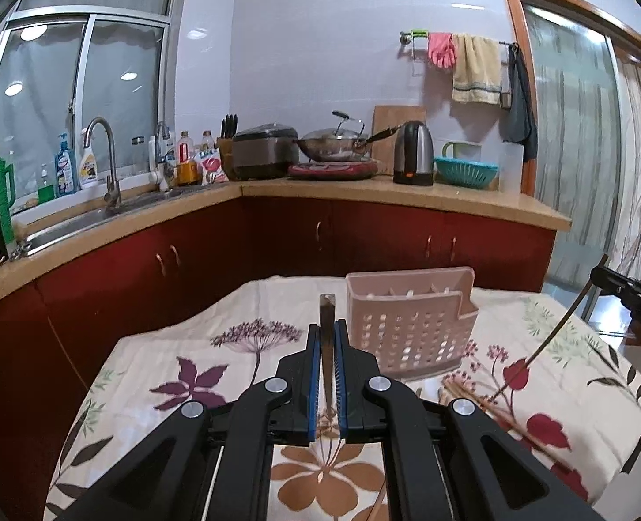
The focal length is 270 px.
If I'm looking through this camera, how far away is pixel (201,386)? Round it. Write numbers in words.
Thirteen inches.
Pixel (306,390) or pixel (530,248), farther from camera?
Pixel (530,248).
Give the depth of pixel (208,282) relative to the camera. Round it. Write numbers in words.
Thirty-four inches.
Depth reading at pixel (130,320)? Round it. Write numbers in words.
Twenty-three inches.
